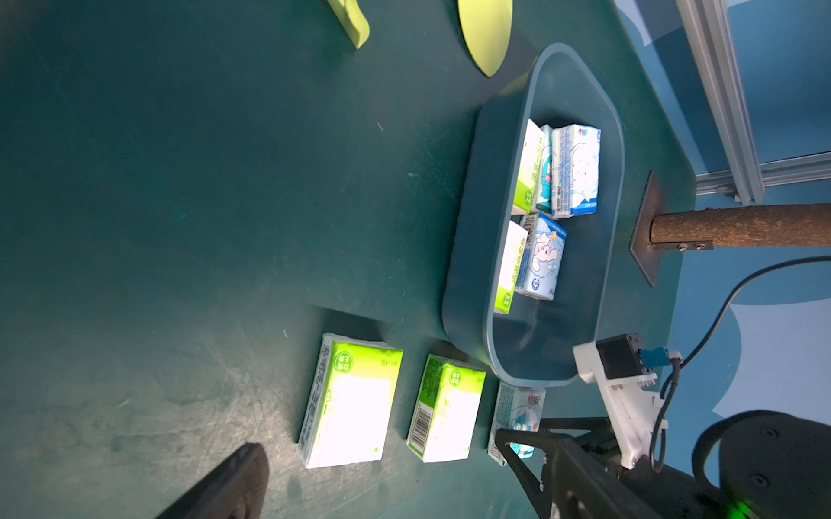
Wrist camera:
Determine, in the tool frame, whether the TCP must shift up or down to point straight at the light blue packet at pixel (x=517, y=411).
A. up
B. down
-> B
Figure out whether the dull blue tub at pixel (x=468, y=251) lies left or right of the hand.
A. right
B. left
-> A
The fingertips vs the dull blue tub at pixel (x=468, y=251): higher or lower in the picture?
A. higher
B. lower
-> B
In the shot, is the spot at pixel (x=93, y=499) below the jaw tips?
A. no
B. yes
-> B
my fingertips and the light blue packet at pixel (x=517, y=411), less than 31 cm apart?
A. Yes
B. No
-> A
